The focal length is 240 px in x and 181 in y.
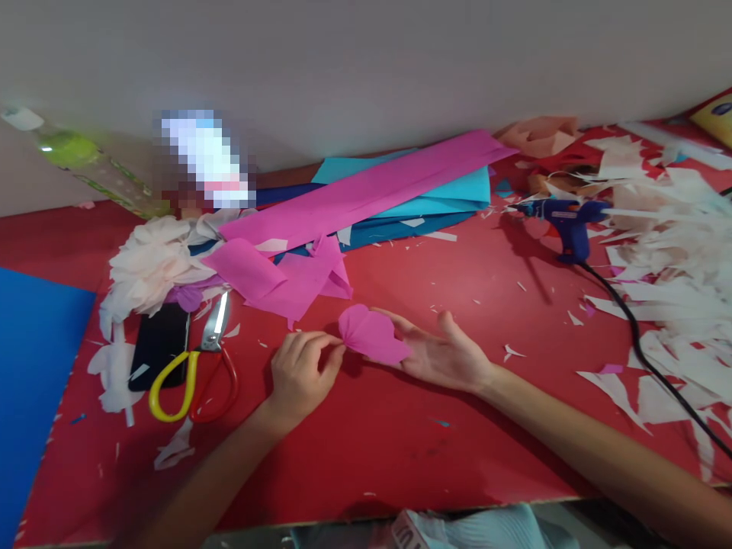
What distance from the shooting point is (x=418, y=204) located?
0.402 m

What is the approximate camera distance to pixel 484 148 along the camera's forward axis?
1.390 feet

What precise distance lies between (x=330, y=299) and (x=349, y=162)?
0.339 meters

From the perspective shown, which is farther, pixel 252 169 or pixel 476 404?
pixel 252 169

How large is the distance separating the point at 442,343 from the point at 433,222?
26.0 cm

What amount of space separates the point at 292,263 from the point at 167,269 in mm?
188

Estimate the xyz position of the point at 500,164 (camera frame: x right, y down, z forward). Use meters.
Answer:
(0.236, -0.261, 0.472)

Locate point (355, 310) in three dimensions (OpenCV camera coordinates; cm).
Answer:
(-1.4, 5.5, 27.3)

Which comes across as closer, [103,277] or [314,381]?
[314,381]

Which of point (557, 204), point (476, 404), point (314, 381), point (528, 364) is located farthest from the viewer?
point (557, 204)

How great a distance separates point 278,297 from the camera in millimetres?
337

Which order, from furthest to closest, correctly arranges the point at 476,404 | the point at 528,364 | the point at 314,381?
1. the point at 528,364
2. the point at 476,404
3. the point at 314,381

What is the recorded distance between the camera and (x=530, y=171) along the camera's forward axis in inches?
18.47

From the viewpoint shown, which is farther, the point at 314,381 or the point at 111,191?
the point at 111,191

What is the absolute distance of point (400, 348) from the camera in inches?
9.40

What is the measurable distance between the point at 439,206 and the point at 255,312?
0.360m

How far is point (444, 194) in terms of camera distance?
40.2 cm

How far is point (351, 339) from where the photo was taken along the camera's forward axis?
266 millimetres

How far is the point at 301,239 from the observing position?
0.376m

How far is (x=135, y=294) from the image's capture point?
278mm

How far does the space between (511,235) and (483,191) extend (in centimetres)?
10.1

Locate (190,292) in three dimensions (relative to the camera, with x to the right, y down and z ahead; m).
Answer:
(-0.265, 0.036, 0.325)

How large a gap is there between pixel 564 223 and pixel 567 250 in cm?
4.8
